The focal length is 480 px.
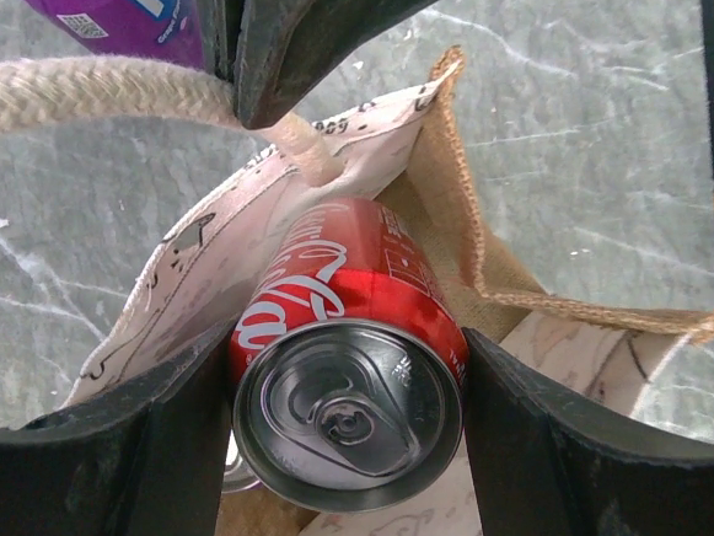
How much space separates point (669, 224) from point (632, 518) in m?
0.288

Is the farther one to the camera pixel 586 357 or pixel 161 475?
pixel 586 357

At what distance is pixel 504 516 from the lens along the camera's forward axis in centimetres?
10.0

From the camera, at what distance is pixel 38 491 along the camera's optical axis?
5.5 centimetres

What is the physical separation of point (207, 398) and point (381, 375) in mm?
41

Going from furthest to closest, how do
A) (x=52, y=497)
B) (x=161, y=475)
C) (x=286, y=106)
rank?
1. (x=286, y=106)
2. (x=161, y=475)
3. (x=52, y=497)

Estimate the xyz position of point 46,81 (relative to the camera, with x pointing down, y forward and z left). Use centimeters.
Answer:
(-2.9, 7.5, 4.8)

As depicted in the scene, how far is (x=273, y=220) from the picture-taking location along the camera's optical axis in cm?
17.8

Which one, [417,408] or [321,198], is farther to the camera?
[321,198]

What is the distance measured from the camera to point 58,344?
0.305 m

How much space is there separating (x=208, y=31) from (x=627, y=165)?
281 millimetres

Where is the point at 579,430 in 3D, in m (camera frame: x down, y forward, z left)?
(0.025, 0.074, -0.034)

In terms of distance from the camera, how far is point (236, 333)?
11.9 centimetres

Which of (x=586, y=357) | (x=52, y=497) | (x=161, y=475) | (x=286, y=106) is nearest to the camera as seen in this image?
(x=52, y=497)

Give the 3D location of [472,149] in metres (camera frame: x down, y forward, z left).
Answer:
(-0.073, 0.298, -0.071)

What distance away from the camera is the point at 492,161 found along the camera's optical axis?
297mm

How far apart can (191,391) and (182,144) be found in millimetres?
243

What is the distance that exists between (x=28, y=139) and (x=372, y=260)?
296 mm

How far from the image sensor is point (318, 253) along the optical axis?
129 millimetres

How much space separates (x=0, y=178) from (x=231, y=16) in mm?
308

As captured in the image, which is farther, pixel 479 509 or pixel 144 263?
pixel 144 263

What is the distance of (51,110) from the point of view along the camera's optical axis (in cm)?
7.6

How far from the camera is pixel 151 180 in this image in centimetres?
30.5
